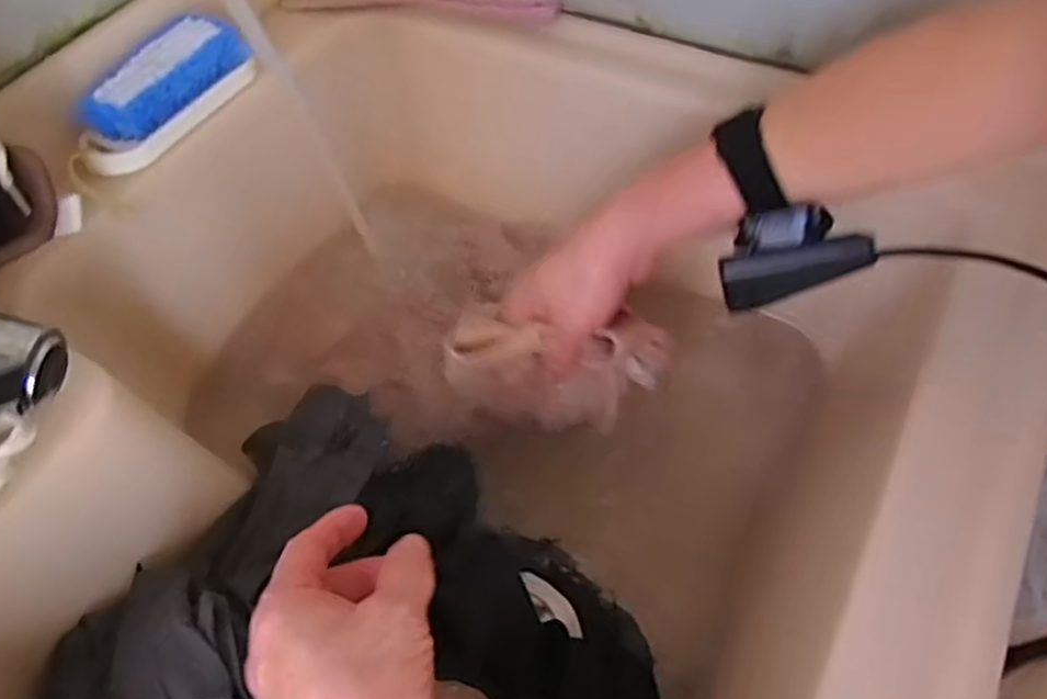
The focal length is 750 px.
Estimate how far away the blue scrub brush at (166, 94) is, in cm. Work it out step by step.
Opposite edges: (83, 155), (239, 29)
True span parallel to the image plane ≈ 14.2 cm
Apparent span = √((239 - 83)² + (155 - 29)²) = 201 px
Distance from the camera = focal length × true span / apparent span = 750 × 14.2 / 201 = 53.0 cm
